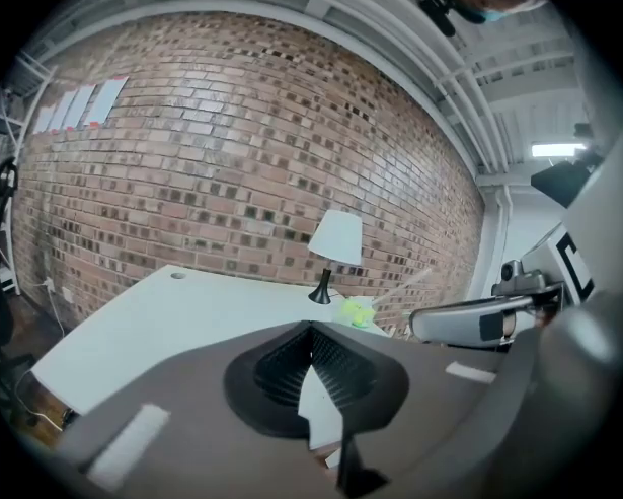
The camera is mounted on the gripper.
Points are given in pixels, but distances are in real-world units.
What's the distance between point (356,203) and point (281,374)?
That's roughly 80.0 centimetres.
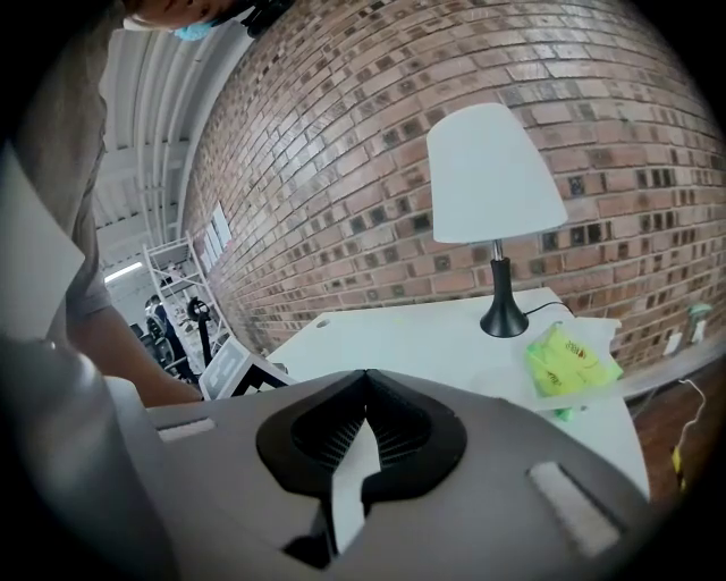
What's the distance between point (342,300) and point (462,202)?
That's roughly 54.7 centimetres.
